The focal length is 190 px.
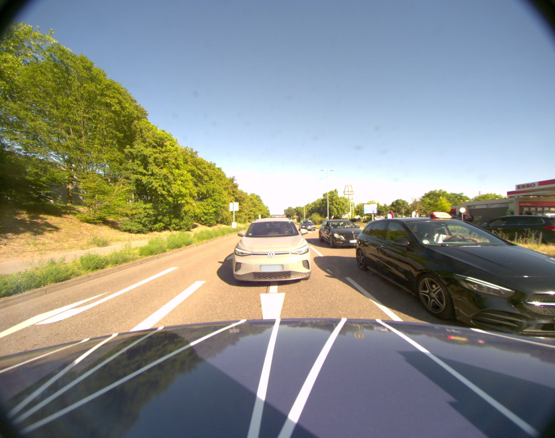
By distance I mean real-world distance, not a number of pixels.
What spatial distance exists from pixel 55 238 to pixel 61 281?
7.94 meters

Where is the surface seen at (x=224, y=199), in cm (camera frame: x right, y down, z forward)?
(-839, -344, 3031)

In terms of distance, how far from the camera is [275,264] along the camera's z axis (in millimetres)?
4160

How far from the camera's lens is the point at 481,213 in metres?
40.2

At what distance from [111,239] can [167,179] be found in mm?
5443

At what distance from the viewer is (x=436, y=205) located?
32134 millimetres

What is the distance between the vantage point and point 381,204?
2531 inches

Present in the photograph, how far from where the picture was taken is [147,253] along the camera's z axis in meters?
8.09

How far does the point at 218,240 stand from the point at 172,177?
246 inches

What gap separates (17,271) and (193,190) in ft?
55.2

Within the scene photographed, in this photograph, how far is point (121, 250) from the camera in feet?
33.5

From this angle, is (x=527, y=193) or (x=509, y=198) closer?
(x=527, y=193)

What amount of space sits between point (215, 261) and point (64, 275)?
439 cm

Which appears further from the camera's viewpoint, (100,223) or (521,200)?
(521,200)

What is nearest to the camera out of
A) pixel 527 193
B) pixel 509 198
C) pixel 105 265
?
pixel 105 265

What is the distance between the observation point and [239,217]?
50676mm

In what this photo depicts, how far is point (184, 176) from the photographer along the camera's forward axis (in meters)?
17.0

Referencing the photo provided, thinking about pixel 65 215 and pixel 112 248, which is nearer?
pixel 112 248

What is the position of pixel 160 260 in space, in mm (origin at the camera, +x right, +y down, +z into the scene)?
(-5365, 1768, 8824)

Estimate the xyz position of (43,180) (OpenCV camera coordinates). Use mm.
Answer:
(-12496, -2158, 10362)

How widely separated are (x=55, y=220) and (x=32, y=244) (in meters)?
3.75

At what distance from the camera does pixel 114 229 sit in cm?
1402

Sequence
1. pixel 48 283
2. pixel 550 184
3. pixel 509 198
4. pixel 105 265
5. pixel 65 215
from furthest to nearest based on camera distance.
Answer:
pixel 509 198 → pixel 550 184 → pixel 65 215 → pixel 105 265 → pixel 48 283
